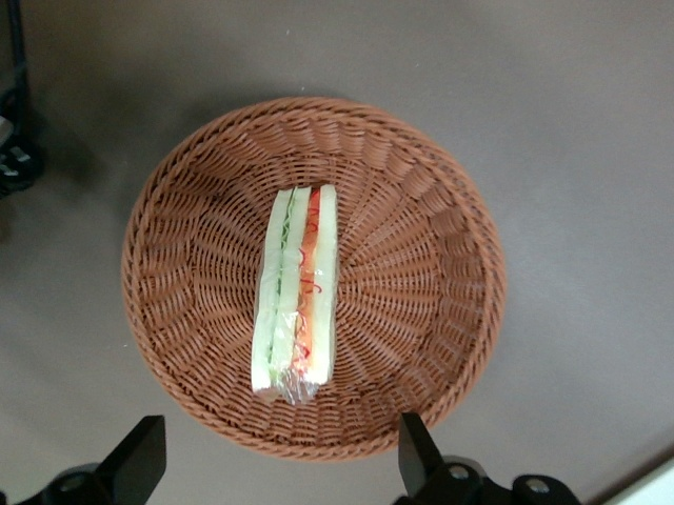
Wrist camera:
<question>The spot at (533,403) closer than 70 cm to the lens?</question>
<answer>yes</answer>
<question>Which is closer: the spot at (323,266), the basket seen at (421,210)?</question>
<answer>the spot at (323,266)</answer>
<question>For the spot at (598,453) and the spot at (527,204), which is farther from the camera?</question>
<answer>the spot at (598,453)</answer>
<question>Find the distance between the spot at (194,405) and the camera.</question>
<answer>33.9 cm</answer>
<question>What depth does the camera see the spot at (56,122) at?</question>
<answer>34.0 cm</answer>
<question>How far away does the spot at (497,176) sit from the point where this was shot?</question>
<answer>33.3 cm</answer>
